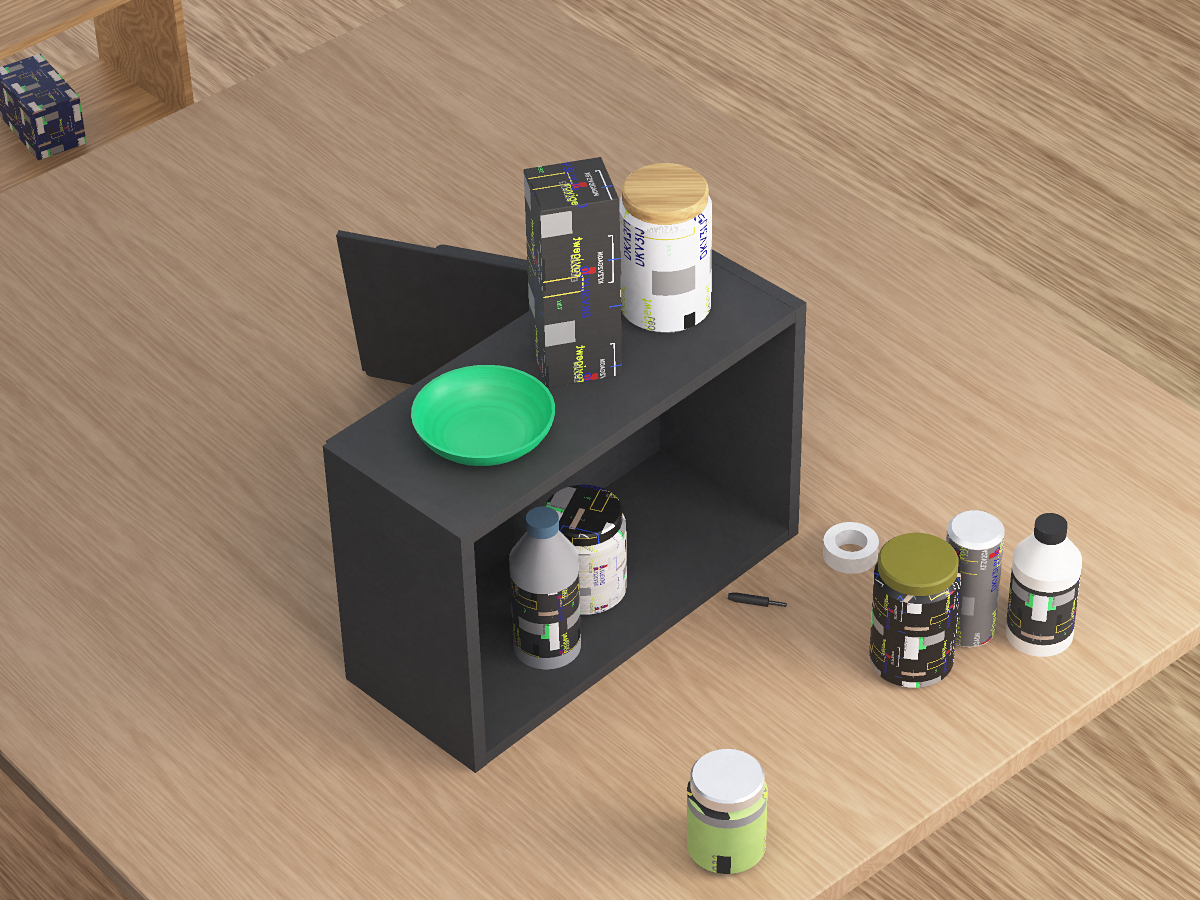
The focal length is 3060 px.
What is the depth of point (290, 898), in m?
2.676
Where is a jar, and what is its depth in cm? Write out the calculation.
Position in the image: (914, 610)
Opposite edges: (908, 686), (920, 533)
Apparent span = √((920 − 908)² + (686 − 533)²) = 153 px
Actual span ≈ 14.6 cm
Distance = focal length × actual span / apparent span = 3060 × 14.6 / 153 = 292.0 cm
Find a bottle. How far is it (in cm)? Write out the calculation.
Position in the image: (545, 593)
Opposite edges: (510, 588), (579, 586)
Apparent span = √((579 − 510)² + (588 − 586)²) = 69 px
Actual span ≈ 6.3 cm
Distance = focal length × actual span / apparent span = 3060 × 6.3 / 69 = 279.4 cm
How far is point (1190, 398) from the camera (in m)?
4.230
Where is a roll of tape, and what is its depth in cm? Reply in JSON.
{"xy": [847, 558], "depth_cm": 296.4}
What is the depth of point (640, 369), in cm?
276.2
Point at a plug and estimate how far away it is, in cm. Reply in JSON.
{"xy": [753, 599], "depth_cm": 293.9}
